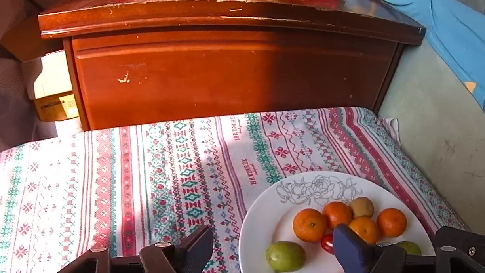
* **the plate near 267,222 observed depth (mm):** 277
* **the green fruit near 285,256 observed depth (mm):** 235
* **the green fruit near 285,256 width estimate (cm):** 3
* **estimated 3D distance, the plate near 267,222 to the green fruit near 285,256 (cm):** 5
